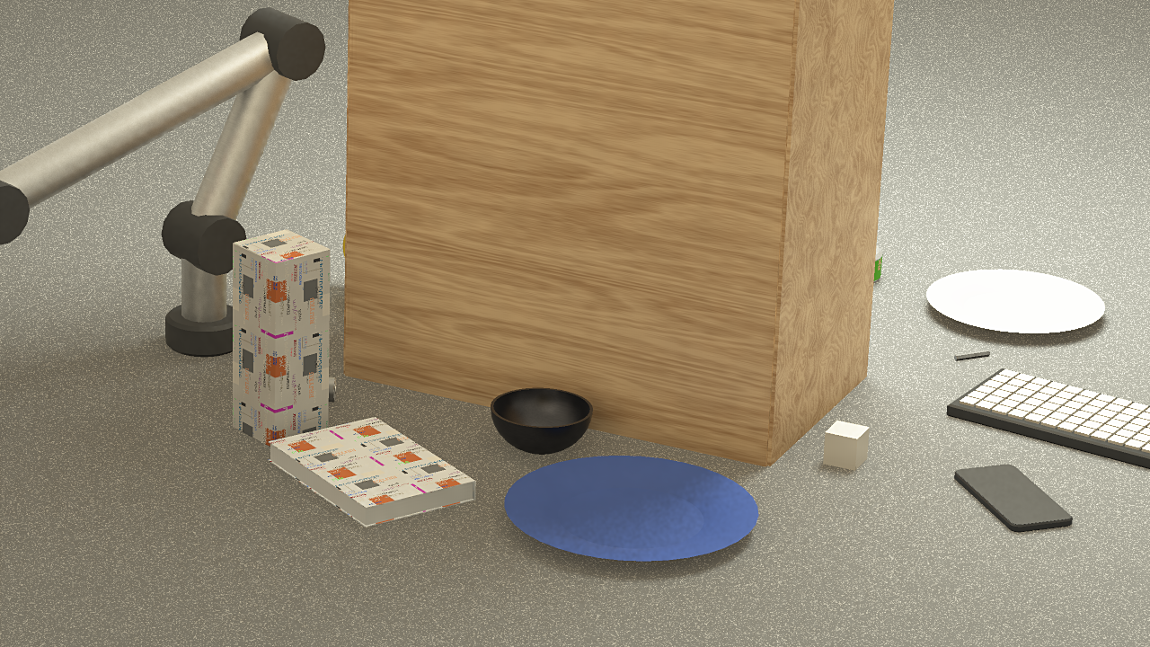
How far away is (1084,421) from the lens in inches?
143.15

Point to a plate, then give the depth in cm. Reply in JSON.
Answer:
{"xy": [1015, 301], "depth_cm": 399.2}

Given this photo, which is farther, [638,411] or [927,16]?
[927,16]

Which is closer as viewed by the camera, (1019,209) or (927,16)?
(1019,209)

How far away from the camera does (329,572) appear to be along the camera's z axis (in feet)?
10.708

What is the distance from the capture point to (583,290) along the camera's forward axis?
11.676ft

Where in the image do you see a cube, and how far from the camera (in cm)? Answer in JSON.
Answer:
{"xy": [845, 445], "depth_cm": 352.8}

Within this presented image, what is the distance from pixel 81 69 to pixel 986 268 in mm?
1331

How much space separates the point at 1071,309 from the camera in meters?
3.966

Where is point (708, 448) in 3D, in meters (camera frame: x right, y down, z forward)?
(0.137, 0.129, 3.555)

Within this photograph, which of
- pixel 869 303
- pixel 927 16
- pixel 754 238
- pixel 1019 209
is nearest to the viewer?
pixel 754 238

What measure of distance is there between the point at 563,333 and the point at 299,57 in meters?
0.427

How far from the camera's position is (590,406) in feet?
11.661

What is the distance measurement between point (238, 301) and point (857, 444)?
645 mm

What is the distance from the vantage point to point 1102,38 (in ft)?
16.473

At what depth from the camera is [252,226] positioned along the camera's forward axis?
13.605 feet

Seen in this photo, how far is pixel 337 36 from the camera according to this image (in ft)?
16.040

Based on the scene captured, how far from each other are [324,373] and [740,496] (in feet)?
1.482

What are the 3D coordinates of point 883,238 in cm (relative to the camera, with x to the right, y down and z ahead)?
(37.3, -10.3, 418.7)
